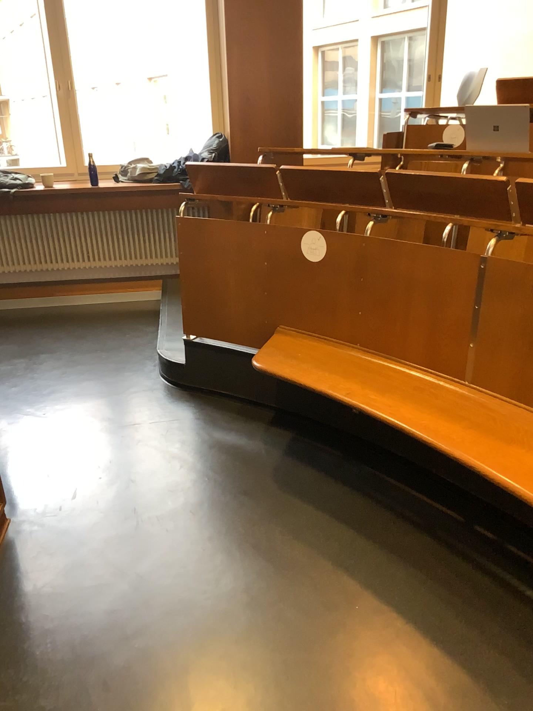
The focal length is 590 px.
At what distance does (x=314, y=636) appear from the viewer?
1.80 m

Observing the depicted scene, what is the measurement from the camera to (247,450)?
110 inches

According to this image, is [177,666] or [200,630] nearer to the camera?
[177,666]

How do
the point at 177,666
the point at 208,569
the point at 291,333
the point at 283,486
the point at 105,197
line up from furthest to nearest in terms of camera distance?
the point at 105,197, the point at 291,333, the point at 283,486, the point at 208,569, the point at 177,666

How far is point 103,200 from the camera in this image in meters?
4.78

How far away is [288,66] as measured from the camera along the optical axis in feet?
15.1

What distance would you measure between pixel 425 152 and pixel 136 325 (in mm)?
2381

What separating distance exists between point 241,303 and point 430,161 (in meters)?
1.29

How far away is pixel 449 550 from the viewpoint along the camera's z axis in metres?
2.13

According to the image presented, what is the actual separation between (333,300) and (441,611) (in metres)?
1.34

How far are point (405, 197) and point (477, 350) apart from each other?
70 centimetres

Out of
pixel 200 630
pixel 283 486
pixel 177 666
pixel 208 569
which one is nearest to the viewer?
pixel 177 666

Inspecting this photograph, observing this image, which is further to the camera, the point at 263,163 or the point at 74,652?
the point at 263,163

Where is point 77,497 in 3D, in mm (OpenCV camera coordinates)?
(-789, 628, 2484)

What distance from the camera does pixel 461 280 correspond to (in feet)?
7.16

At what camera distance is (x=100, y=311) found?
483 centimetres

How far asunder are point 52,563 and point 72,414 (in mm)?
1162

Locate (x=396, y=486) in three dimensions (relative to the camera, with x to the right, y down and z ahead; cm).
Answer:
(55, 58, 247)

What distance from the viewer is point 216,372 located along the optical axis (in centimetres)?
329

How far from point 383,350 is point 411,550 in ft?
2.73

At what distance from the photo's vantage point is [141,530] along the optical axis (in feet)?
7.45

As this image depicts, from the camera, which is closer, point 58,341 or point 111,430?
point 111,430

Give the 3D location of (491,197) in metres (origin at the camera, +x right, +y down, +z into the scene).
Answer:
(0.82, -0.55, 2.14)
